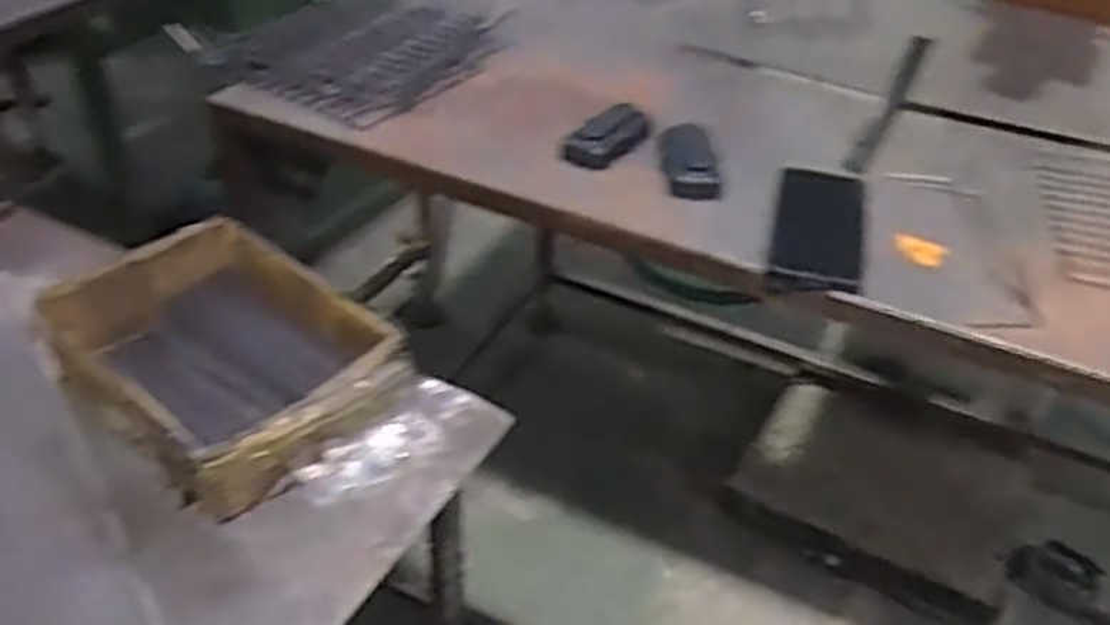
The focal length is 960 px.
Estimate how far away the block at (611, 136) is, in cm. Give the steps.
Edge pixels: (568, 162), (641, 110)
Actual size: about 8.5 cm
Apparent size = sqrt((641 - 568)^2 + (162 - 110)^2) = 90 px
Depth = focal length * actual size / apparent size = 960 * 8.5 / 90 = 90.7 cm
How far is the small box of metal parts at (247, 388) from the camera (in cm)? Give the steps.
Edge pixels: (66, 280), (258, 505)
Actual size: about 23.0 cm
Apparent size = sqrt((258 - 66)^2 + (505 - 280)^2) = 296 px
Depth = focal length * actual size / apparent size = 960 * 23.0 / 296 = 74.6 cm
